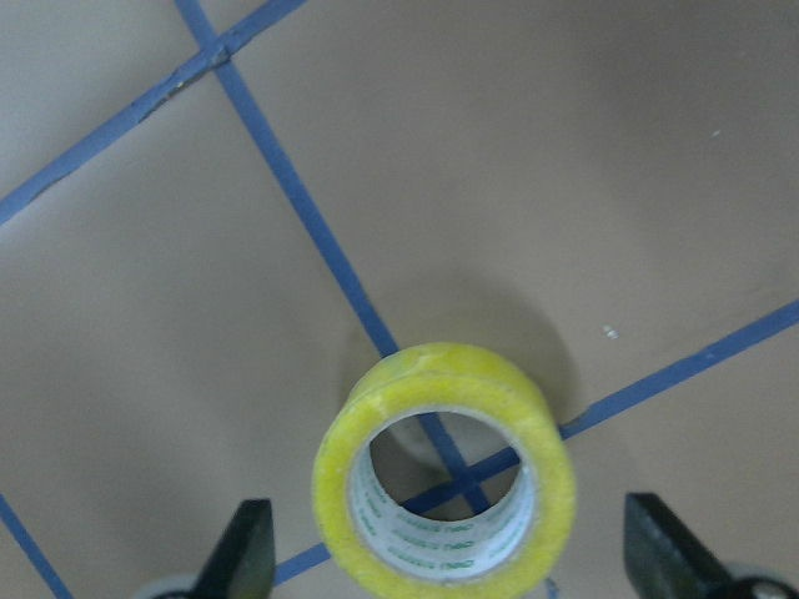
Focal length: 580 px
**How far does the white printed core sit from the gripper fingertips?**
13.1cm in a straight line.

